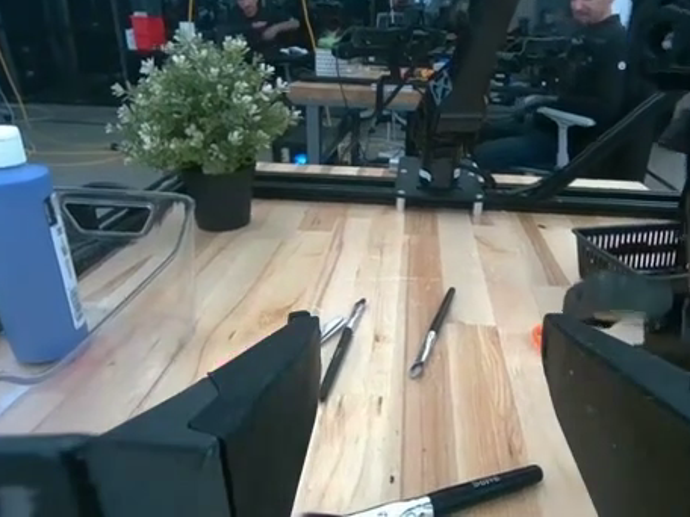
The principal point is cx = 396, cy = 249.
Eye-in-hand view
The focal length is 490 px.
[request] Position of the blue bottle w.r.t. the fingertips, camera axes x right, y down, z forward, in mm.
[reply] -252, -42, 199
